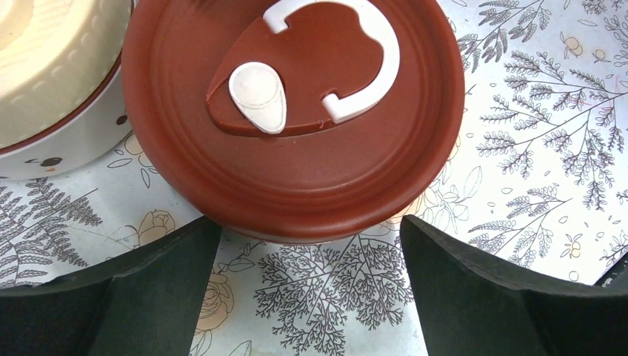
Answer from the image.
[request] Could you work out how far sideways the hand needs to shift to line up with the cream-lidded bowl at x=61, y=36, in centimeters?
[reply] 7.4 centimeters left
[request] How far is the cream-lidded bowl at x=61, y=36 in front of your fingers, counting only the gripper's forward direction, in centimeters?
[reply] 1.2 centimeters
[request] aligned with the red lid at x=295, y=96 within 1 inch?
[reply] no
